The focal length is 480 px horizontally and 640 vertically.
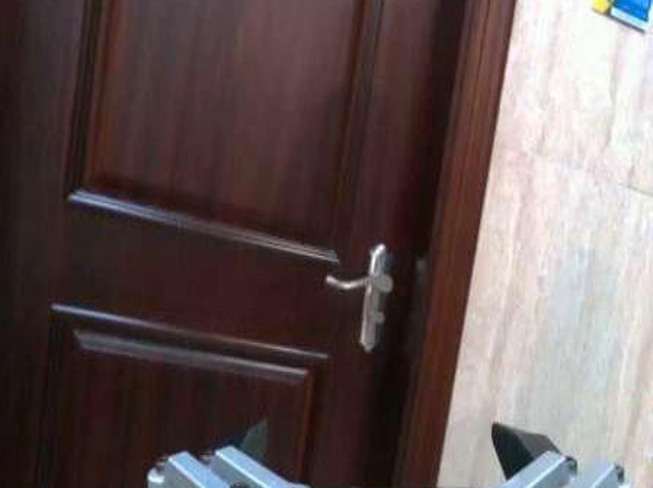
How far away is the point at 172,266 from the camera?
2.695ft

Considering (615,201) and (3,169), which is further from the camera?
(615,201)

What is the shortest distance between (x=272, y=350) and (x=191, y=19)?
0.437 metres

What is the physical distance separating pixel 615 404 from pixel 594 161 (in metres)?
0.355

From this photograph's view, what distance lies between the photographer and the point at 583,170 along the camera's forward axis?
0.842 meters

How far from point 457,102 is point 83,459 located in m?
0.771

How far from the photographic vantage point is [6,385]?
0.794 meters

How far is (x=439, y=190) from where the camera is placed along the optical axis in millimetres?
803

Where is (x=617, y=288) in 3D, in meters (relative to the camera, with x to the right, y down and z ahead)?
(0.550, 0.062, 0.867)

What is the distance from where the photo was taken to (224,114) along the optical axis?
2.708 feet

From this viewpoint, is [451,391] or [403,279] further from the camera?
[403,279]

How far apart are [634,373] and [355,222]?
58.8 centimetres

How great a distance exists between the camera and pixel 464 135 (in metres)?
0.780

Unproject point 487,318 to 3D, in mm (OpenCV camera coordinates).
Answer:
(286, 98, 825)

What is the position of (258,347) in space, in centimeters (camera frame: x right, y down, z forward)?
(-11.8, 13.8, 85.2)

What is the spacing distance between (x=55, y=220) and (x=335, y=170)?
0.455 metres

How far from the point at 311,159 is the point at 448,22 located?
0.985 ft

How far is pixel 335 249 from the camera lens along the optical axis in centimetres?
86.6

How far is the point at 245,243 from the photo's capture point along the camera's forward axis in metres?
0.839

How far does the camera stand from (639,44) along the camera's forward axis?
0.851 m
